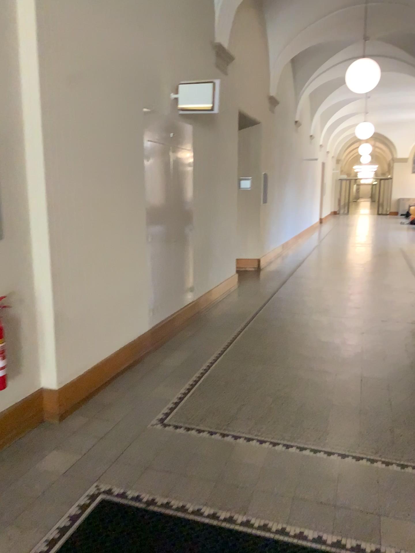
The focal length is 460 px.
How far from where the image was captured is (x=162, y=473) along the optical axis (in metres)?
2.48

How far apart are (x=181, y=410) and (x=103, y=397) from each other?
2.03 feet

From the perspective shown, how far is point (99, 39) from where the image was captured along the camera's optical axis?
3262mm

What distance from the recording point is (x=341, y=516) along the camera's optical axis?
216cm

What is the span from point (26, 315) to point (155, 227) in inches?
69.7

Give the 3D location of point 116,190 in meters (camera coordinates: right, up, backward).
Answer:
(-0.71, 0.64, -3.66)

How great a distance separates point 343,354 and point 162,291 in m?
1.84

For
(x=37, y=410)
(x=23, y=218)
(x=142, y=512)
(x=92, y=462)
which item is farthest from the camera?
(x=37, y=410)

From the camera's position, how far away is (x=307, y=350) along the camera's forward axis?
442 centimetres

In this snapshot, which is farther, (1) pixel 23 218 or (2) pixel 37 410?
(2) pixel 37 410

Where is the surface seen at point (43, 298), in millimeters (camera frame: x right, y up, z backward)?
(-1044, -177, -2955)

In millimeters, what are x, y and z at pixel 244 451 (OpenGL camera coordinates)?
(220, -1059, -2703)

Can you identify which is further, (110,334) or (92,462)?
(110,334)

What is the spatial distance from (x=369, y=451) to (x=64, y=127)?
9.03 feet

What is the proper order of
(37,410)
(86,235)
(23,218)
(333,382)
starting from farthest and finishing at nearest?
1. (333,382)
2. (86,235)
3. (37,410)
4. (23,218)

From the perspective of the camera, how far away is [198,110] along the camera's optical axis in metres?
4.49

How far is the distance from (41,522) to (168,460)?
2.41 feet

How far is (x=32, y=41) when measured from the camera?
8.87 feet

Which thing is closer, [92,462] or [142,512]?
[142,512]

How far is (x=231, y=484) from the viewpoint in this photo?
94.1 inches

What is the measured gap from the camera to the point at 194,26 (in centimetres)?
494

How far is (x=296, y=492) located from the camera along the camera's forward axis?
7.64ft

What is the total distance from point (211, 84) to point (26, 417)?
3.39m
